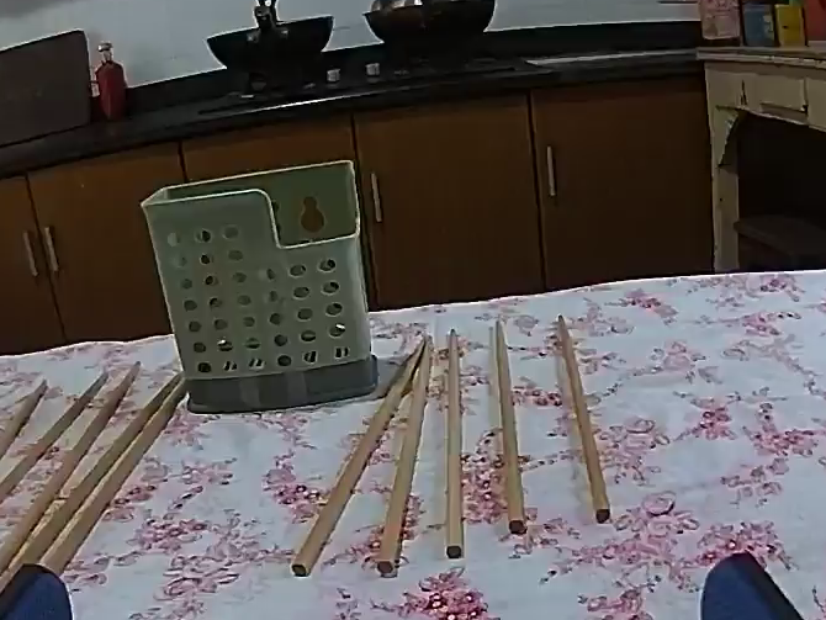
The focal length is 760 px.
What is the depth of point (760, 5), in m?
1.773
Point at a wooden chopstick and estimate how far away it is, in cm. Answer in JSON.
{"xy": [16, 418], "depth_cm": 50.7}
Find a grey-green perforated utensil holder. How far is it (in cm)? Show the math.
Position in the image: (255, 256)
Opposite edges: (166, 306), (364, 276)
Apparent size = sqrt((364 - 166)^2 + (306 - 276)^2) = 200 px
Real size: about 12.6 cm
Distance = focal length * real size / apparent size = 760 * 12.6 / 200 = 47.9 cm
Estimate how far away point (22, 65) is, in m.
1.943
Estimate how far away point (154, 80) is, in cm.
201.8
